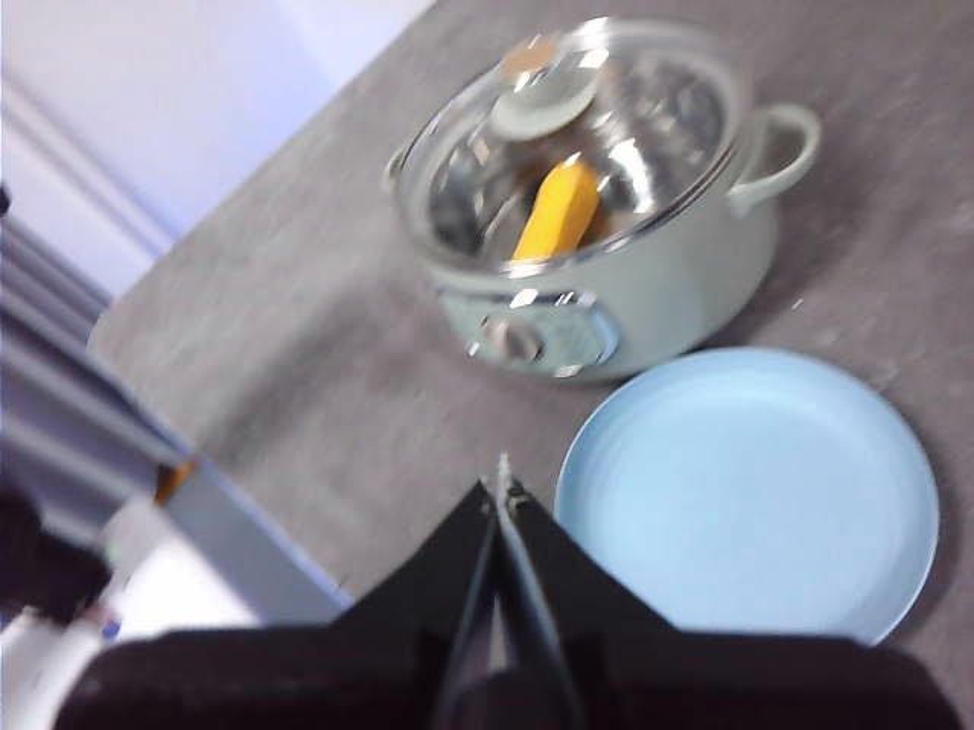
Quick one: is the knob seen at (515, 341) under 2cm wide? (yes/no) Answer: No.
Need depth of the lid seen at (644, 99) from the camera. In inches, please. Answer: 19.5in.
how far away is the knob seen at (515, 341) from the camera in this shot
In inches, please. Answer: 16.9in.
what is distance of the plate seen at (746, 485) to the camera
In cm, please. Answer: 40.3cm.
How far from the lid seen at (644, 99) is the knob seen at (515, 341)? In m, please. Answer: 0.211m.
